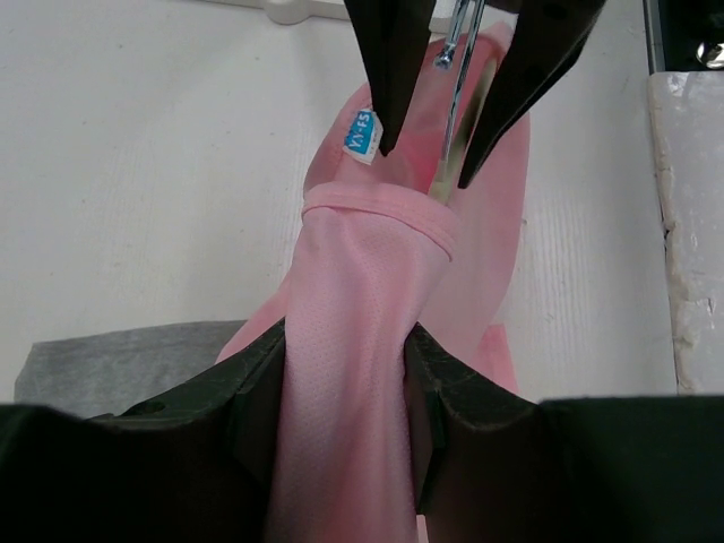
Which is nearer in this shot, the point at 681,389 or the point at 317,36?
the point at 681,389

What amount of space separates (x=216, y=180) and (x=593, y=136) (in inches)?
13.76

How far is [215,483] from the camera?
0.068 meters

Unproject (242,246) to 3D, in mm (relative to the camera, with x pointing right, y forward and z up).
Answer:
(-112, 406, 29)

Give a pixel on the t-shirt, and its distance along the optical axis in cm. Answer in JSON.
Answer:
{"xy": [339, 283], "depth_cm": 13.2}

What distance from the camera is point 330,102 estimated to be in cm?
42.6

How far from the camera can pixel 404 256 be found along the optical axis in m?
0.139

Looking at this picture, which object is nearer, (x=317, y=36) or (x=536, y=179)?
(x=536, y=179)

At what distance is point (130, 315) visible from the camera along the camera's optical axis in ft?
1.319

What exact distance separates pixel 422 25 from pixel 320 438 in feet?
0.562

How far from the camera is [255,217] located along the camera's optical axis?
41.0 cm

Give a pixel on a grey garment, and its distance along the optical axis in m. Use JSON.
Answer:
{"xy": [102, 363], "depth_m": 0.392}

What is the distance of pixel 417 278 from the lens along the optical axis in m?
0.137

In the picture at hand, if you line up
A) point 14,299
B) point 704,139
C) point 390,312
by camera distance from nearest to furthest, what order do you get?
1. point 390,312
2. point 704,139
3. point 14,299

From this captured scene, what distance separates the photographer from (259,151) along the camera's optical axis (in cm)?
42.3

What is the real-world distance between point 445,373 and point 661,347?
343 mm

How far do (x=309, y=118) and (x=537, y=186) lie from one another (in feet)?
0.726

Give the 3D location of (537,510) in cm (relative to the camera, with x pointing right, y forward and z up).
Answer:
(1.6, 4.0, -2.1)

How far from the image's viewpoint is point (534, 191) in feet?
1.277
